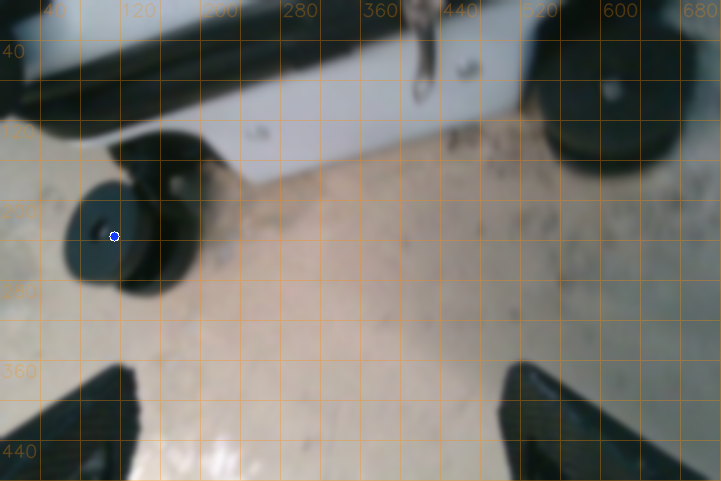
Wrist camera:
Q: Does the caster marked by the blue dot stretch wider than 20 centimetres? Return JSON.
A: {"value": false}
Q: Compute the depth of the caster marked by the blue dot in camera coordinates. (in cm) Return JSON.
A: {"value_cm": 25.6}
